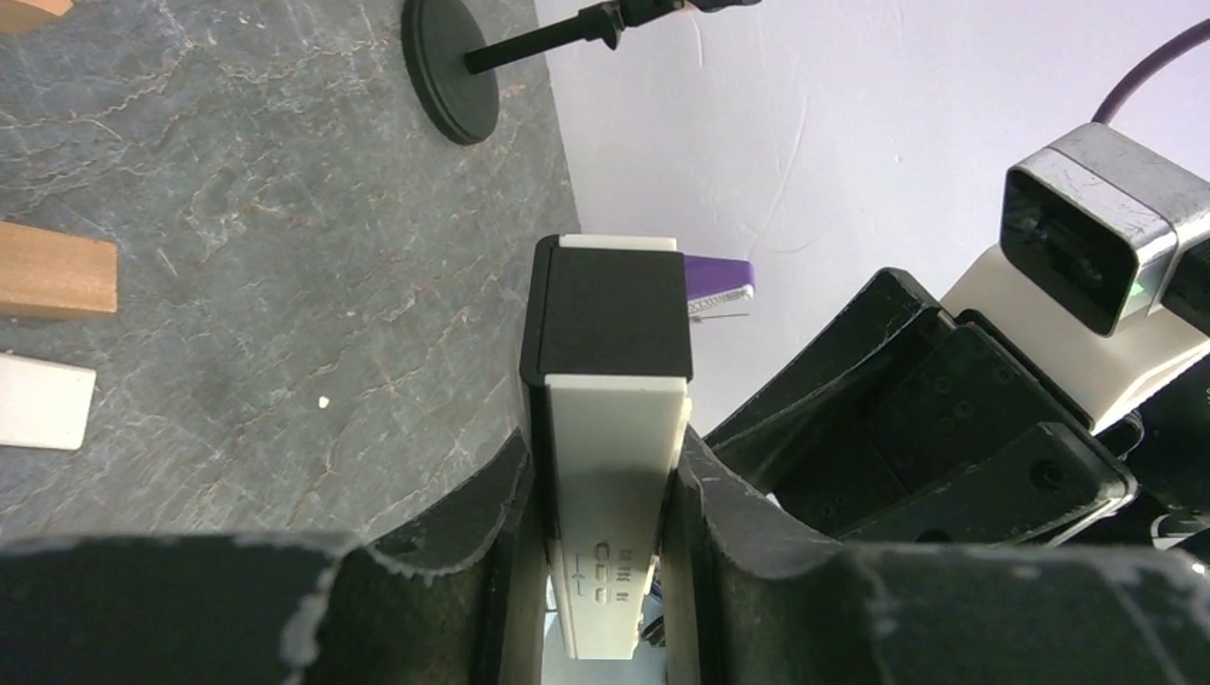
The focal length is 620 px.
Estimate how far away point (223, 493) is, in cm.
26.5
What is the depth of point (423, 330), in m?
0.418
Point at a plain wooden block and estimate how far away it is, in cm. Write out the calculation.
Position in the image: (56, 267)
Edge pixels: (58, 233), (58, 318)
Apparent span = 318 - 233 = 85 px
Physical span: about 2.7 cm
Distance from the camera = focal length * physical span / apparent span = 620 * 2.7 / 85 = 19.7 cm
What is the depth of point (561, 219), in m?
0.690
